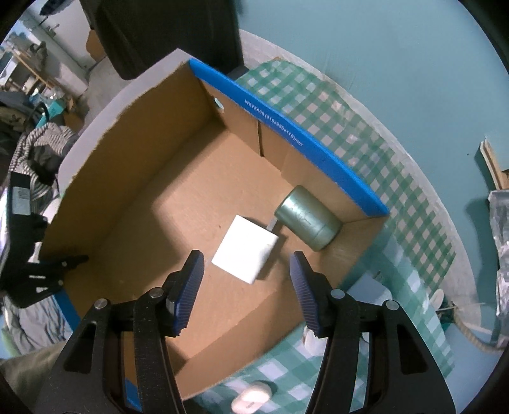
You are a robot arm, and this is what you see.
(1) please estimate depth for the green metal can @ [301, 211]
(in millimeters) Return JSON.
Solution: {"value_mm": 187}
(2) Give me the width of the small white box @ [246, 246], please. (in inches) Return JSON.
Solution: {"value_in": 2.0}
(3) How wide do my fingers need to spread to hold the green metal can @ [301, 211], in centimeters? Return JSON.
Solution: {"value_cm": 4.1}
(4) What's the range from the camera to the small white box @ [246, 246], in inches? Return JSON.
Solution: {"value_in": 7.9}
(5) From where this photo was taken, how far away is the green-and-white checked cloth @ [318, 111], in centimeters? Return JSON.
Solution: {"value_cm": 61.7}
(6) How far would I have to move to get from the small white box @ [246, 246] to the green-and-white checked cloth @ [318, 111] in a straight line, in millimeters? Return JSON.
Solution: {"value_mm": 626}
